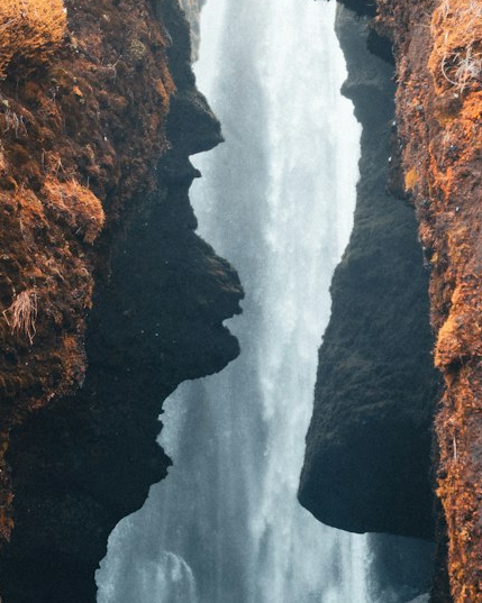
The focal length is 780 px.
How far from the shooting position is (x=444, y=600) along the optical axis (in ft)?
24.6

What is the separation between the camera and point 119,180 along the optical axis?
7.72 m

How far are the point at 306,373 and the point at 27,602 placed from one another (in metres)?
24.7

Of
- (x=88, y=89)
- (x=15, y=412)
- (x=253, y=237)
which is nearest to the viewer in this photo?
(x=15, y=412)

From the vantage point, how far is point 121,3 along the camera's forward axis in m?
7.85

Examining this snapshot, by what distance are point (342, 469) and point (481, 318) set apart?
10056 millimetres

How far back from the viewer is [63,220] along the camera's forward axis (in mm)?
6218

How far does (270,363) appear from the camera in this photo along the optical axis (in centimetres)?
3231

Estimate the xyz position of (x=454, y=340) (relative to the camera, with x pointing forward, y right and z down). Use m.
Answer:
(4.86, 1.32, 0.24)

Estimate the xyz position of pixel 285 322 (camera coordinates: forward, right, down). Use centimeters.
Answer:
(3286, 189, 89)

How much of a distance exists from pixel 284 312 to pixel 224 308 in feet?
66.4

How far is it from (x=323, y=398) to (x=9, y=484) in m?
10.3

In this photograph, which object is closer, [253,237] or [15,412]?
[15,412]

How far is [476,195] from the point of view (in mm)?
5037

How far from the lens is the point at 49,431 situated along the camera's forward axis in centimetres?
652

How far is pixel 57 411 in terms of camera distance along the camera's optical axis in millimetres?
6552

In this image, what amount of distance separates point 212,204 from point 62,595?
27.9m

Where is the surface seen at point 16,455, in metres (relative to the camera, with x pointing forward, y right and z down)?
(5.89, -1.69, 1.16)

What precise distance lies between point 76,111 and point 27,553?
4.13 meters

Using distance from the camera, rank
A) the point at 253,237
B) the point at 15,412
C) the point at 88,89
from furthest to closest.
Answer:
the point at 253,237, the point at 88,89, the point at 15,412

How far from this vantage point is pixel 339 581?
95.3 feet

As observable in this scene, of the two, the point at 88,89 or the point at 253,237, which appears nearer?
the point at 88,89
